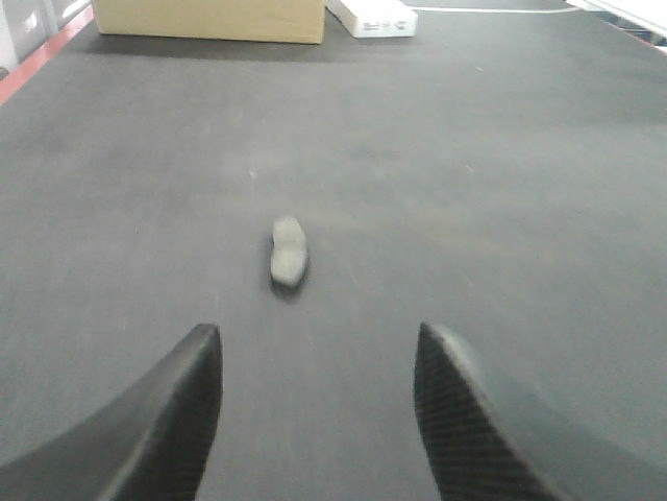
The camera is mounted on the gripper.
In this photo, of point (566, 30) and point (586, 389), the more distant one is point (566, 30).
Point (444, 145) appears at a camera distance of 72.1 cm.
From point (566, 30) to point (444, 145) it is 76.6 cm.
A string stretched from point (144, 386) to point (586, 389) would measure 39.5 cm.
The depth at point (159, 221) is 54.2 cm.
From the viewpoint of this photo, point (287, 281) is 45.4 cm away.
The depth at point (144, 386) is 8.8 cm.
